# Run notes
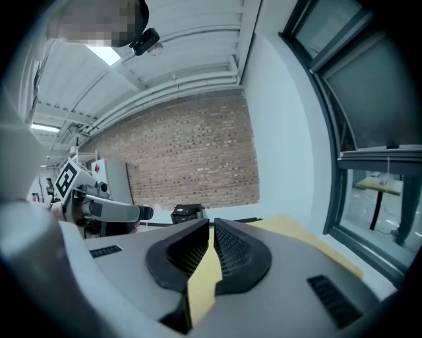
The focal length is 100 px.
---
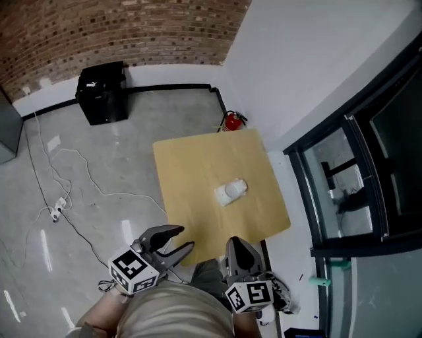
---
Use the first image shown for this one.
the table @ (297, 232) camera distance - 0.4 metres
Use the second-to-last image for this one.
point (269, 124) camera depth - 1.1 metres
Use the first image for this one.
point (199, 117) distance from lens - 1.7 metres
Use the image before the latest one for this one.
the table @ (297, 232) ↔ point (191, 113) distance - 2.2 metres
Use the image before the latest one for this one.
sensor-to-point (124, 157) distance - 1.9 metres
